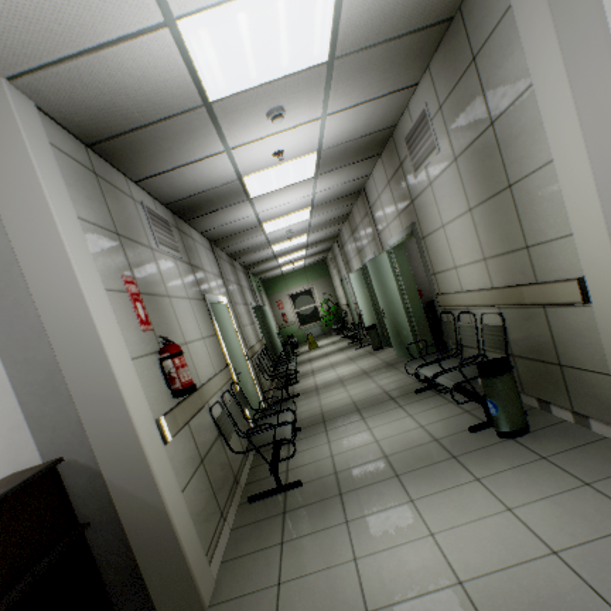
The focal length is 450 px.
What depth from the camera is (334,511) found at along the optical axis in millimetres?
3380

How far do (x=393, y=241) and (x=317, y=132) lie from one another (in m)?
2.87

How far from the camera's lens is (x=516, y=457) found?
3.31 meters

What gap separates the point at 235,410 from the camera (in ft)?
16.7

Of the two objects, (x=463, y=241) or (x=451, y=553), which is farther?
(x=463, y=241)

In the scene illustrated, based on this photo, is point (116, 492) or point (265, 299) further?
point (265, 299)

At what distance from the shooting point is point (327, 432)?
220 inches

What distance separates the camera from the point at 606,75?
2.69 meters

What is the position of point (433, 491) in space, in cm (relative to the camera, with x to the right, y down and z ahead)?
(94, 138, 320)

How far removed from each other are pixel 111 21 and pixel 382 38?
2.01m

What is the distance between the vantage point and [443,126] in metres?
4.49

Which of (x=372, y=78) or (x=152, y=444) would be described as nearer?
(x=152, y=444)

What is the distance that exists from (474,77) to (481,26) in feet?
1.15

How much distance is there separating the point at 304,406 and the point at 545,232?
16.6ft

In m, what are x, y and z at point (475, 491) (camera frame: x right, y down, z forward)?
(1.18, 1.30, 3.01)

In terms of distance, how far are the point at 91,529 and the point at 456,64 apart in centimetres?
436

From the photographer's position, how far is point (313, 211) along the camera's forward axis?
908 centimetres

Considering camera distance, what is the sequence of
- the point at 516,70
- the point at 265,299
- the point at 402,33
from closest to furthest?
the point at 516,70
the point at 402,33
the point at 265,299

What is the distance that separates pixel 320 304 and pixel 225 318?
13.6 metres

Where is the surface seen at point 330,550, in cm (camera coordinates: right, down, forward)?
(17, 164, 284)

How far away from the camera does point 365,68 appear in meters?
4.02

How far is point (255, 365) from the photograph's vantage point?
8.59 meters

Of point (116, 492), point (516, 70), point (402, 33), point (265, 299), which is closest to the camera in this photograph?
point (116, 492)
